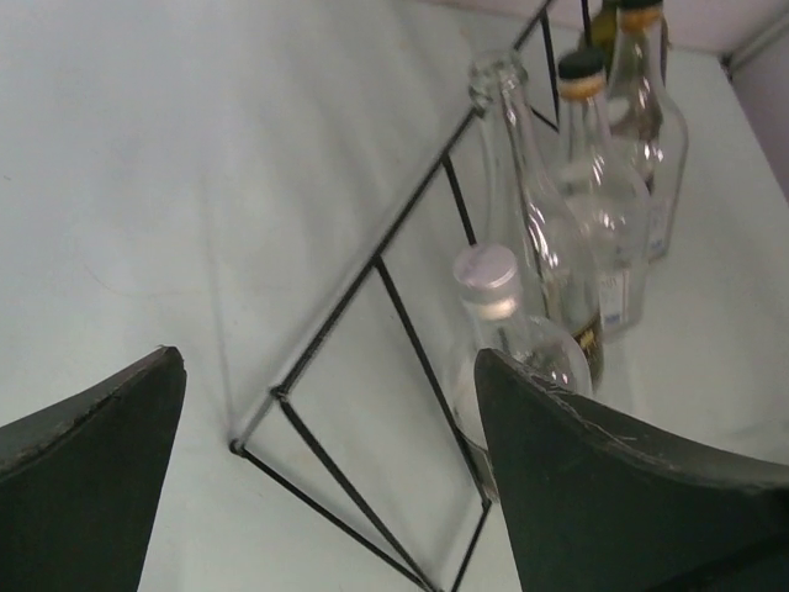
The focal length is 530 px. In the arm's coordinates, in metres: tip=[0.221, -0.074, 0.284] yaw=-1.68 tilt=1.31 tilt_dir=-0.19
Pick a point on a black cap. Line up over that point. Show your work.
Black cap: pixel (581, 64)
Spot straight below the gripper: (230, 466)
Error right in the picture: about 0.190 m
Error up in the picture: about 0.232 m
Picture right, in the arm's axes = (cos(yaw), sin(yaw)) = (cos(-1.68), sin(-1.68)) = (-0.109, -0.994)
Picture up, in the arm's axes = (-sin(yaw), cos(yaw)) = (0.994, -0.109)
Move = error right * picture right + error up * picture up = 0.190 * (-0.109, -0.994) + 0.232 * (0.994, -0.109) = (0.210, -0.214) m
New position = tip + move = (0.221, -0.074) + (0.210, -0.214) = (0.431, -0.288) m
Distance to move = sqrt(0.210^2 + (-0.214)^2) = 0.300 m
Lined up already (within 0.02 m)? 0.300 >= 0.02, so no
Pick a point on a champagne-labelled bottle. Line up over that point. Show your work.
Champagne-labelled bottle: pixel (603, 188)
Spot straight below the gripper: (230, 466)
Error right in the picture: about 0.250 m
Error up in the picture: about 0.189 m
Picture right, in the arm's axes = (cos(yaw), sin(yaw)) = (cos(-1.68), sin(-1.68)) = (-0.109, -0.994)
Picture up, in the arm's axes = (-sin(yaw), cos(yaw)) = (0.994, -0.109)
Move = error right * picture right + error up * picture up = 0.250 * (-0.109, -0.994) + 0.189 * (0.994, -0.109) = (0.161, -0.269) m
New position = tip + move = (0.221, -0.074) + (0.161, -0.269) = (0.382, -0.343) m
Distance to move = sqrt(0.161^2 + (-0.269)^2) = 0.313 m
Lined up already (within 0.02 m)? 0.313 >= 0.02, so no
